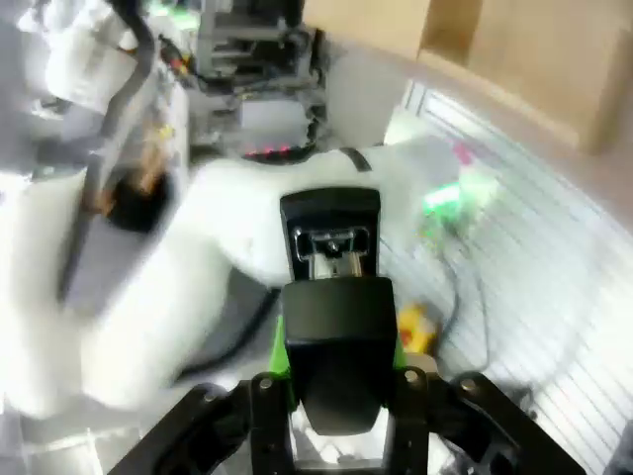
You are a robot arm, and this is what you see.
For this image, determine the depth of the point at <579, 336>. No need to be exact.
Estimated at 17in.
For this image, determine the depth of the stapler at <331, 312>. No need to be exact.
Estimated at 4in.
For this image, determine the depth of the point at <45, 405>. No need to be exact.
Estimated at 12in.
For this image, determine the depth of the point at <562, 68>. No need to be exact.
Estimated at 10in.
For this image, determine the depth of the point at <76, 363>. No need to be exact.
Estimated at 14in.
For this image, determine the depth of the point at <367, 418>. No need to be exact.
Estimated at 5in.
